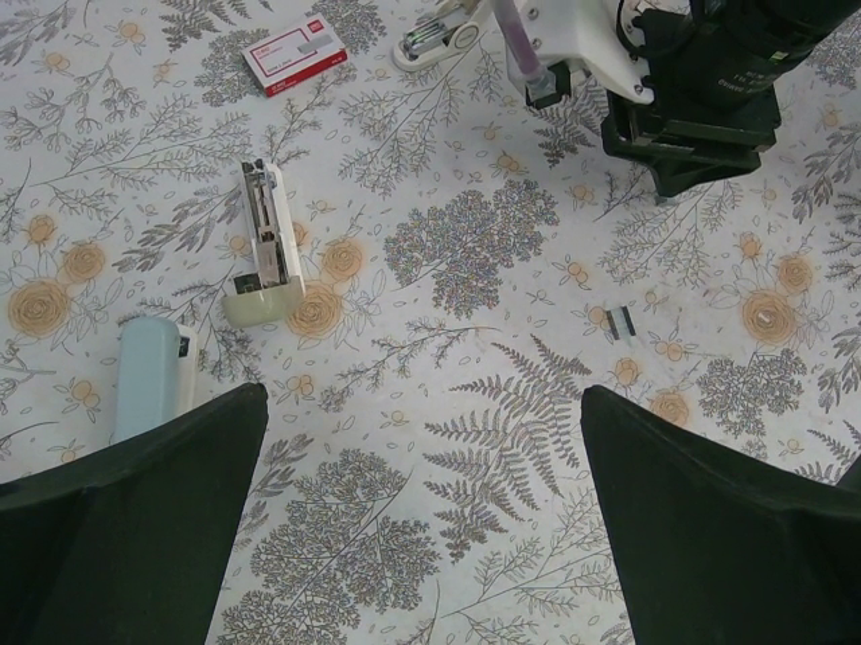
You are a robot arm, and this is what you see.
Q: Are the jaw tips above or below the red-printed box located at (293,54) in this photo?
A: below
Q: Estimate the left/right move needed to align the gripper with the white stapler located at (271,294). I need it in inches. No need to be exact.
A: 3 inches left
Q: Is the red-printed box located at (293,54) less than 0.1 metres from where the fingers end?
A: no
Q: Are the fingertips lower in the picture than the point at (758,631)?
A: no
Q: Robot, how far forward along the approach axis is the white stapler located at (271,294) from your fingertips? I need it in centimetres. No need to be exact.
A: roughly 12 centimetres
